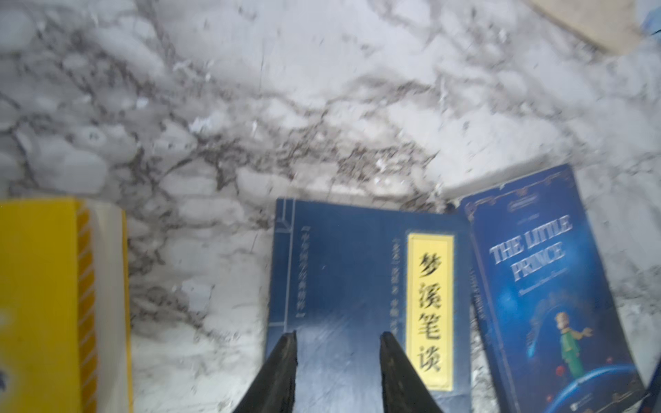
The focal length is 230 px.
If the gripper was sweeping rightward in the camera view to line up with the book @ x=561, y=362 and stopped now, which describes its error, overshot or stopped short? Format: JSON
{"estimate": "stopped short"}

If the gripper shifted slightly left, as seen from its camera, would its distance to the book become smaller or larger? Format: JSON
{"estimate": "larger"}

